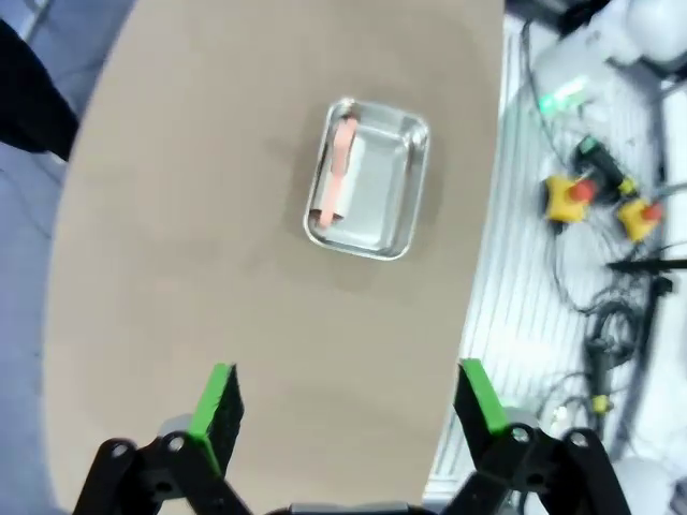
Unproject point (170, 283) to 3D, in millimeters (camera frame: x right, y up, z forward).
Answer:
(-220, -26, 469)

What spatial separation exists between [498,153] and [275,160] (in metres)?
0.44

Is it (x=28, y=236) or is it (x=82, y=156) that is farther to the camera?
(x=28, y=236)

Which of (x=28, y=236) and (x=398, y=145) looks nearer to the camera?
(x=398, y=145)

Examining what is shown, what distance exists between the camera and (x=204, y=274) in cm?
47.4

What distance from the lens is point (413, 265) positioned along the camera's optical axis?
0.51 meters

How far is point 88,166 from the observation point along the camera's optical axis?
0.45 metres

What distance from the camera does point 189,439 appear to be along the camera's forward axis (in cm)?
9.5

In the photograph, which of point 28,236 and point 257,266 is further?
point 28,236

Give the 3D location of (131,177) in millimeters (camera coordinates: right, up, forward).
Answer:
(-282, 115, 463)

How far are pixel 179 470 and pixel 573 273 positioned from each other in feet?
2.62

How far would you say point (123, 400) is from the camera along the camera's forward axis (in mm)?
459

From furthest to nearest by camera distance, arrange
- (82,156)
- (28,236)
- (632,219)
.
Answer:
(28,236) > (632,219) > (82,156)

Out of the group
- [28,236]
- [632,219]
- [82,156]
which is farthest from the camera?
[28,236]

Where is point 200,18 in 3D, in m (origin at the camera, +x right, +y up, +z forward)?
(-0.211, 0.365, 0.475)

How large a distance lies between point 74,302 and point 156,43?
39.1 centimetres

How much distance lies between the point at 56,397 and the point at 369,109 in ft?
1.97

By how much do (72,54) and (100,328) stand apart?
1580 millimetres

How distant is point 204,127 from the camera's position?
0.47 metres

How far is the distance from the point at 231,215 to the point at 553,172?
625 millimetres

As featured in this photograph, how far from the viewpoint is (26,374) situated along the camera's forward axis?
1.24 meters

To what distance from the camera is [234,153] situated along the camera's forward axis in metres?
0.48

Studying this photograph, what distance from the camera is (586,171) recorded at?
0.68 metres
